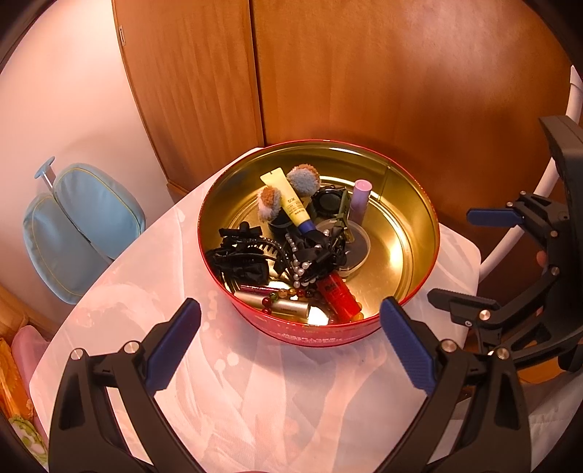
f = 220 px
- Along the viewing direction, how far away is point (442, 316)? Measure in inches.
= 8.6
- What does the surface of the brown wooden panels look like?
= They have a smooth, slightly glossy finish with a visible wood grain.
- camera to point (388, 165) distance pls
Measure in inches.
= 11.0
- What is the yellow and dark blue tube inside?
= The round red and gold container
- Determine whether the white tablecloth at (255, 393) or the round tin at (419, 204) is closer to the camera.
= white tablecloth
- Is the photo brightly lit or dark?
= Brightly lit
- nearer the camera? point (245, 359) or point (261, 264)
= point (245, 359)
